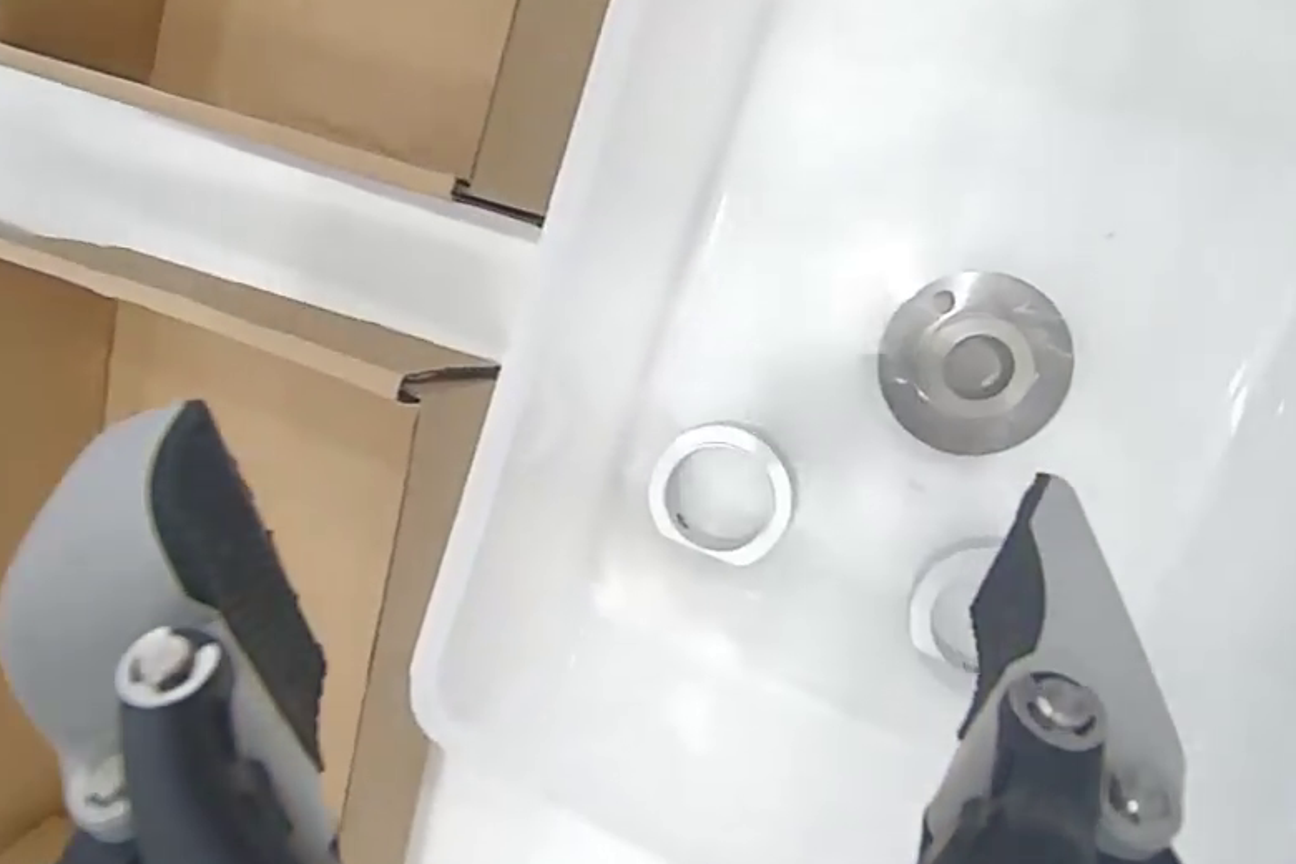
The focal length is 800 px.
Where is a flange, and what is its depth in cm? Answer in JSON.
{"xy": [974, 363], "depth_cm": 22.9}
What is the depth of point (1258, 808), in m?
0.239
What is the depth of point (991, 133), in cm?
23.9
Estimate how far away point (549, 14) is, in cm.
23.1
